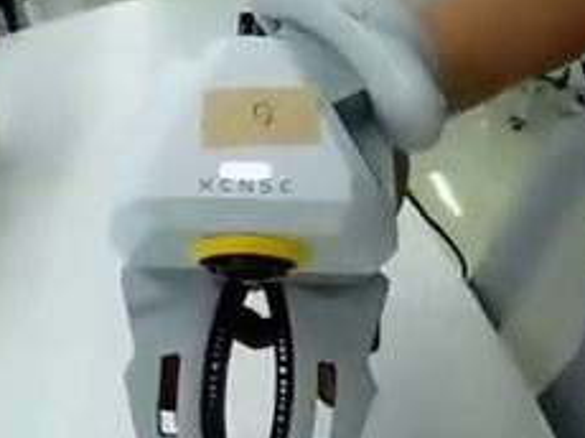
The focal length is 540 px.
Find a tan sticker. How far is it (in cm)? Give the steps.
Position in the image: (242, 113)
Edge pixels: (202, 117), (319, 117)
Size in pixels = 319 - 202 = 117 px
Actual size: about 2.5 cm
Distance = focal length * actual size / size in pixels = 540 * 2.5 / 117 = 11.5 cm
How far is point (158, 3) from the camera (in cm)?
138.3
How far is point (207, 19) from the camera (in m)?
1.16
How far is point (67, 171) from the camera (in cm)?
67.0
